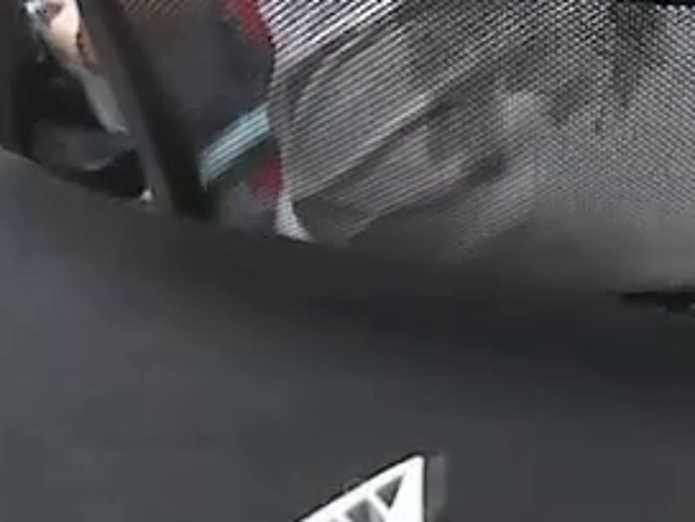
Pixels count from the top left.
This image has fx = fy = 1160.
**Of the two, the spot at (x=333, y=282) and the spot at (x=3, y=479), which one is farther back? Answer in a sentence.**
Of the spot at (x=333, y=282) and the spot at (x=3, y=479), the one farther from the camera is the spot at (x=333, y=282).

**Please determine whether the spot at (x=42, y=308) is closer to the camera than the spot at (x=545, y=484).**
no

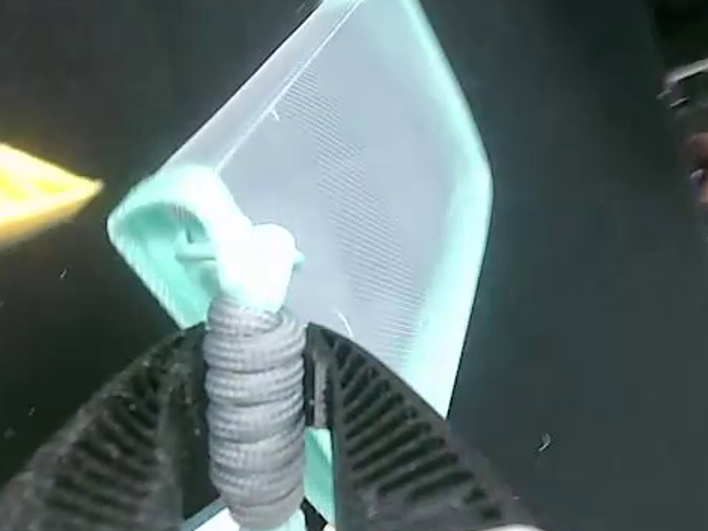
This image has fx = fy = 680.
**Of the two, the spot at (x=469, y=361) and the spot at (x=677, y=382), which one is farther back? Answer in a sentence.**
Of the spot at (x=469, y=361) and the spot at (x=677, y=382), the one farther from the camera is the spot at (x=677, y=382).

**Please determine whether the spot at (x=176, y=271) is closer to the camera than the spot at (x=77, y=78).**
yes

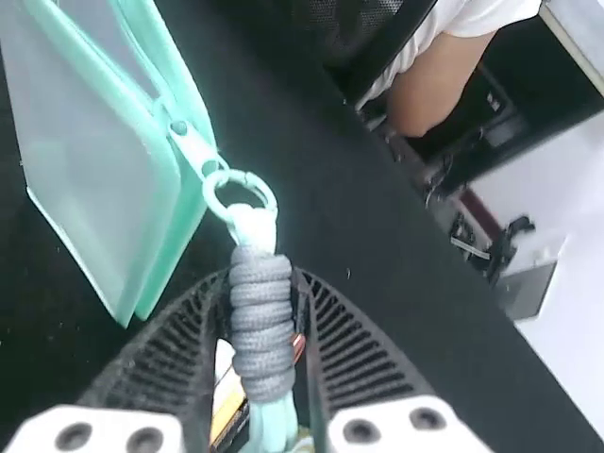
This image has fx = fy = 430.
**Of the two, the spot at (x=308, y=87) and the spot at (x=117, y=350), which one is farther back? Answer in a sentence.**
Of the spot at (x=308, y=87) and the spot at (x=117, y=350), the one farther from the camera is the spot at (x=308, y=87).

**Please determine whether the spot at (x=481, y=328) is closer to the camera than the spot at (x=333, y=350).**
no

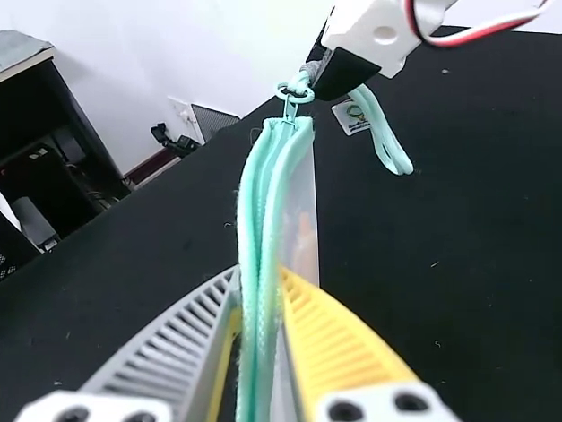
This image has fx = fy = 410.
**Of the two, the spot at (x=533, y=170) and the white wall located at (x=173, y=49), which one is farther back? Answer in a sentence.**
Of the spot at (x=533, y=170) and the white wall located at (x=173, y=49), the one farther from the camera is the white wall located at (x=173, y=49).

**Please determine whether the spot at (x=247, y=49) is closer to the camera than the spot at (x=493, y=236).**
no

